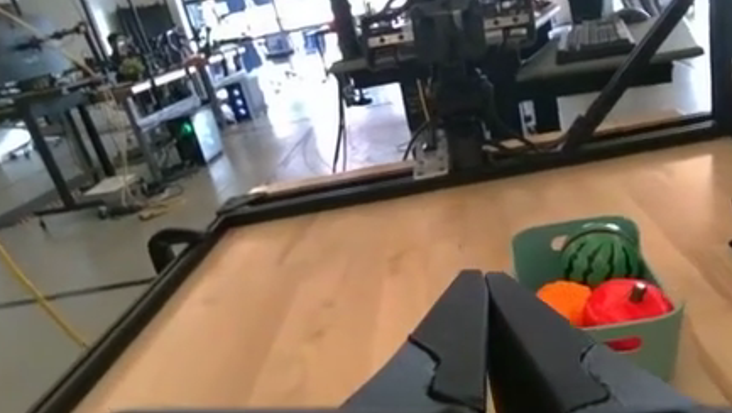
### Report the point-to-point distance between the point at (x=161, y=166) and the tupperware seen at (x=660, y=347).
about 4.25 metres

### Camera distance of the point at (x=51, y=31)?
about 3.89 metres

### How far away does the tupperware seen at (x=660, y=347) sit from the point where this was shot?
about 0.31 metres

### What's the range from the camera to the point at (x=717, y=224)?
about 0.48 metres

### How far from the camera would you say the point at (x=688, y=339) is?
about 0.35 metres

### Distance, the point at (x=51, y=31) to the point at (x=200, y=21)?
about 1.09 metres

